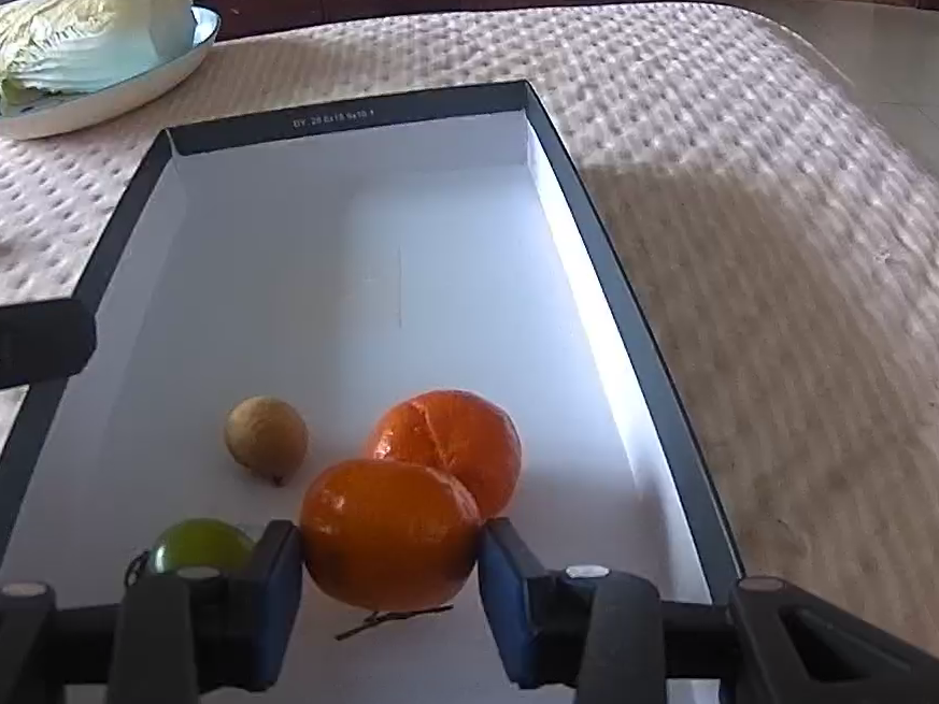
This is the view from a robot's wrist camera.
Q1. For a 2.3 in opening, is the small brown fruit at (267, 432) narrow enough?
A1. Yes

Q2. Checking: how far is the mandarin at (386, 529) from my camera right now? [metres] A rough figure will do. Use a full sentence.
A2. In camera coordinates, the mandarin at (386, 529) has a depth of 0.13 m.

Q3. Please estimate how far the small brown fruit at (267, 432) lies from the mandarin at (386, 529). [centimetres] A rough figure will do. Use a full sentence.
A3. Between the small brown fruit at (267, 432) and the mandarin at (386, 529), the distance is 9 cm.

